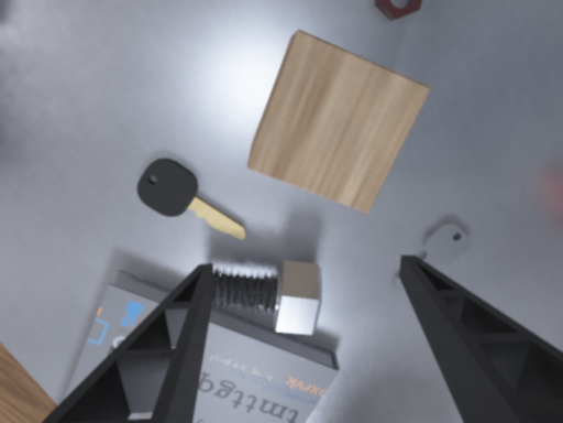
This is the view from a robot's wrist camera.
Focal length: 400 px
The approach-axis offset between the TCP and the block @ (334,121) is 1.3cm.
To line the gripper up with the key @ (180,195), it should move 5.3cm left and 0.7cm up.
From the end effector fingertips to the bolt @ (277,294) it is 4.5cm.
